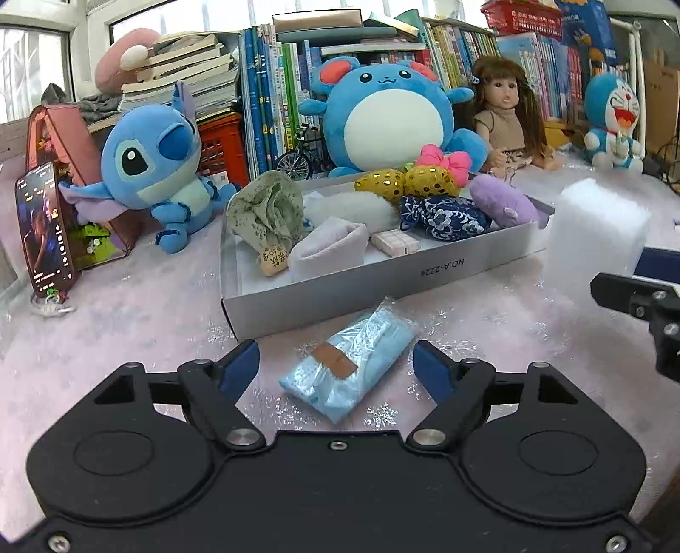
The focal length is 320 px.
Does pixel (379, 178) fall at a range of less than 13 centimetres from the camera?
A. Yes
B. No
B
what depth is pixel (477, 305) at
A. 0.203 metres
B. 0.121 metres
A
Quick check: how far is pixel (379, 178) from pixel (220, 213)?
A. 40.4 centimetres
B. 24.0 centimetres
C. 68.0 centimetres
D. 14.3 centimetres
B
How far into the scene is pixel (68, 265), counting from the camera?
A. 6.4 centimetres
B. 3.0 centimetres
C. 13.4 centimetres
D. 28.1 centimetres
D
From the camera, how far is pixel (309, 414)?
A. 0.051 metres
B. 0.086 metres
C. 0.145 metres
C
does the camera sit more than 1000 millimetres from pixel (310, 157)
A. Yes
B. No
B
